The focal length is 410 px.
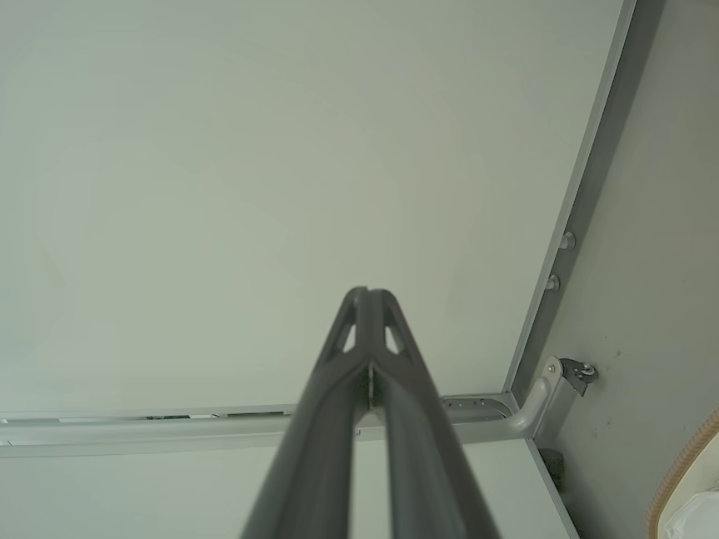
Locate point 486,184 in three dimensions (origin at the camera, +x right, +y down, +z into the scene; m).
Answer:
(0.212, -0.142, 0.688)

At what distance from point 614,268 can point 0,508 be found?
44.96 inches

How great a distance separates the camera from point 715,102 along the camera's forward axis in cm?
50.7

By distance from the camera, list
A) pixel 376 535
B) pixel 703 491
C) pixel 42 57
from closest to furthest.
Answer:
pixel 703 491 → pixel 42 57 → pixel 376 535

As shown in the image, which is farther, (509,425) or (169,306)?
(509,425)

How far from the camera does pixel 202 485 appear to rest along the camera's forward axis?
0.74 metres

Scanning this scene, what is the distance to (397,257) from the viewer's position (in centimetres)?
75.2

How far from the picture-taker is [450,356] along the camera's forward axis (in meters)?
0.90

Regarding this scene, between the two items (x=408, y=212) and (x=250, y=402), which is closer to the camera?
(x=408, y=212)

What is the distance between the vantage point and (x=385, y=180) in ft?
2.20

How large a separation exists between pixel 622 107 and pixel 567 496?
30.07 inches

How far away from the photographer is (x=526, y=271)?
0.79 meters

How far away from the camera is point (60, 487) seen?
2.352 feet

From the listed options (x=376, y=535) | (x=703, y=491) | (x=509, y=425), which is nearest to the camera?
(x=703, y=491)

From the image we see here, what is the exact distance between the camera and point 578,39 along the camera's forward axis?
1.892 feet

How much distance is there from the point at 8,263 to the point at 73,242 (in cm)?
12.3

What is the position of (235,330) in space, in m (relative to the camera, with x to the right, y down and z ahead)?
(-0.241, 0.118, 0.794)

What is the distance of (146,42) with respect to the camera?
52.7 centimetres

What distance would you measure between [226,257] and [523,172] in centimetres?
52.4

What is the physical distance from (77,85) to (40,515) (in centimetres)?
70.4

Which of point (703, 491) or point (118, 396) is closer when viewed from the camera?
point (703, 491)

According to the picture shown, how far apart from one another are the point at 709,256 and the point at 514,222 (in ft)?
0.93

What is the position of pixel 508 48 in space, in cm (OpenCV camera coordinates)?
(21.3, -31.5, 57.8)
